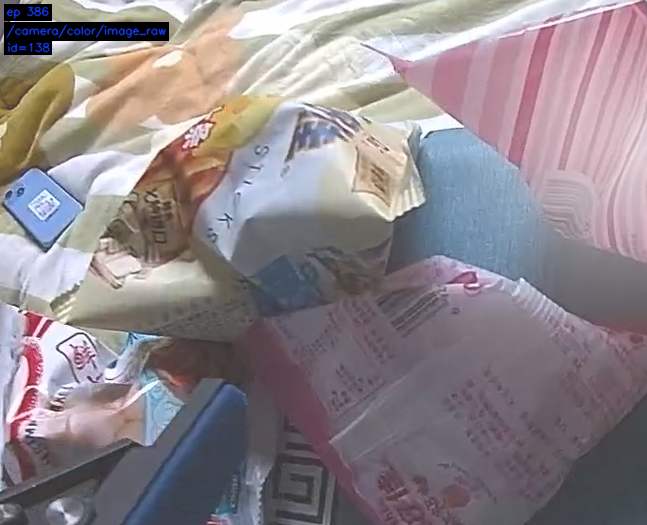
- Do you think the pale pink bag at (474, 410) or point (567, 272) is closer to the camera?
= pale pink bag at (474, 410)
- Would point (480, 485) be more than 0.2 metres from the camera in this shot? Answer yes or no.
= No.
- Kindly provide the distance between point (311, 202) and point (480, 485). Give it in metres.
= 0.081
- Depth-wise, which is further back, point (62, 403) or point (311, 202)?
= point (62, 403)
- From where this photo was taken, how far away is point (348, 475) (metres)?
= 0.158
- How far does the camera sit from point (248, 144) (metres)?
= 0.175
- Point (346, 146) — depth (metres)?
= 0.154
